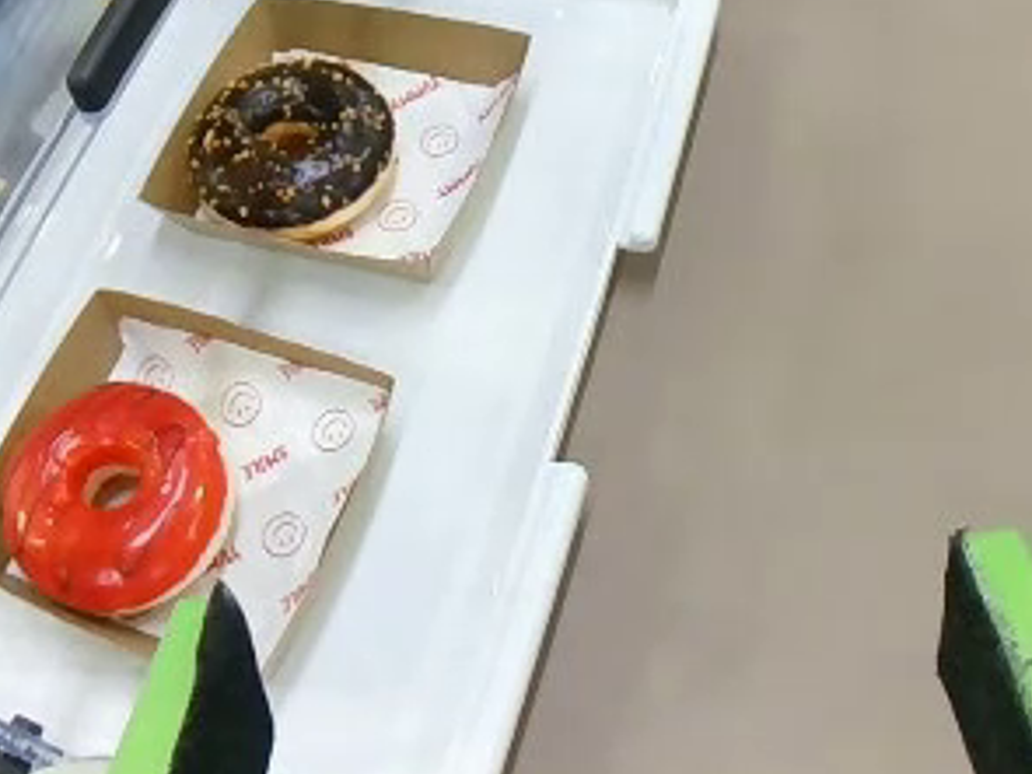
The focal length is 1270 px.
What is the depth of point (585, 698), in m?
0.426
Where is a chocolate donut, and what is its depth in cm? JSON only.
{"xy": [295, 141], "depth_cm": 55.0}
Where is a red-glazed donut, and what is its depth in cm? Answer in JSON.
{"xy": [124, 555], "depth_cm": 43.9}
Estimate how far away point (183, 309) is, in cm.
51.1
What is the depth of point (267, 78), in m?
0.576
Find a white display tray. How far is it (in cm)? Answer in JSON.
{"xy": [404, 667], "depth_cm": 43.3}
